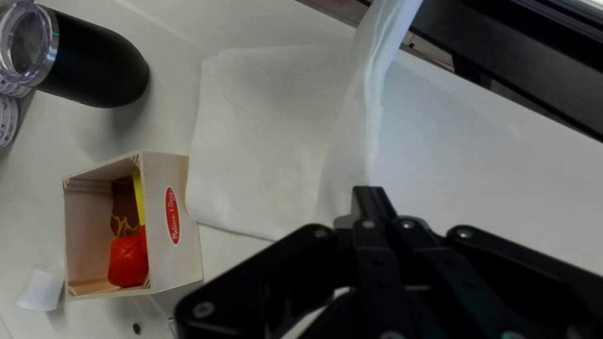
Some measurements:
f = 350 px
I want to know how far the wipe @ (264,141) is from the camera. Round it. Answer: About 33 centimetres.
How much is the distance from the table @ (471,189) to the wipe @ (264,141)? Round it. Answer: About 18 centimetres.
the depth at the table @ (471,189)? Round it. Answer: About 25 centimetres.
